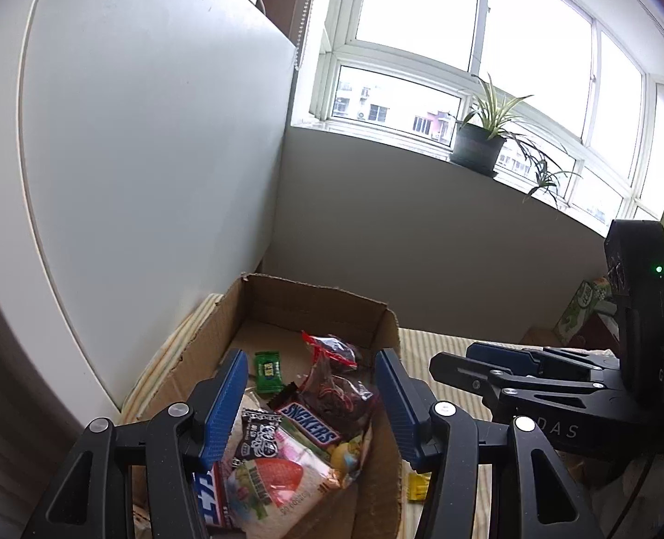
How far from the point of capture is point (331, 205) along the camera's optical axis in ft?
2.31

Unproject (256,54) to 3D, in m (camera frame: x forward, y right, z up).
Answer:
(0.311, -0.100, 0.309)

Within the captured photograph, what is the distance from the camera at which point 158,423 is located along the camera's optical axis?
62mm

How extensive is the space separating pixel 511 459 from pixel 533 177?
1.82 meters

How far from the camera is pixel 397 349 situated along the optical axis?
24.5cm

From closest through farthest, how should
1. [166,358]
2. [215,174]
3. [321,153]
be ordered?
[166,358]
[215,174]
[321,153]

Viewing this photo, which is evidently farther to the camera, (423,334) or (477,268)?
(477,268)

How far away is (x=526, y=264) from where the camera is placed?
29.41 inches

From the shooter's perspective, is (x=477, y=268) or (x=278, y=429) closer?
(x=278, y=429)

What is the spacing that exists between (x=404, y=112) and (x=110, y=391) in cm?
150.1

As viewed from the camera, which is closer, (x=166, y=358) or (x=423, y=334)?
(x=166, y=358)

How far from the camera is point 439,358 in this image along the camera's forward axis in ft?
0.52

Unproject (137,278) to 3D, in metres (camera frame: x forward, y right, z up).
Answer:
(0.193, -0.158, -0.006)

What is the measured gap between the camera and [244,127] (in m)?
0.37

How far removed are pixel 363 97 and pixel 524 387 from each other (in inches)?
56.24

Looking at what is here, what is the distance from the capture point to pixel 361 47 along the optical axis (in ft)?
3.40

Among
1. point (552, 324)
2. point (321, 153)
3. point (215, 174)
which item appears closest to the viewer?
point (215, 174)

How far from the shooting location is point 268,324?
1.031 feet

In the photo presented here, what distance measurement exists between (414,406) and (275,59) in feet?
1.77

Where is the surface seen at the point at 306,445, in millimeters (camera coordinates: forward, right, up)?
(186, -17, -133)

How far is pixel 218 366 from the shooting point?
0.823 ft

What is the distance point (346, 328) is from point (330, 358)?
0.270ft

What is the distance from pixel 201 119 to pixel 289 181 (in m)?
0.45
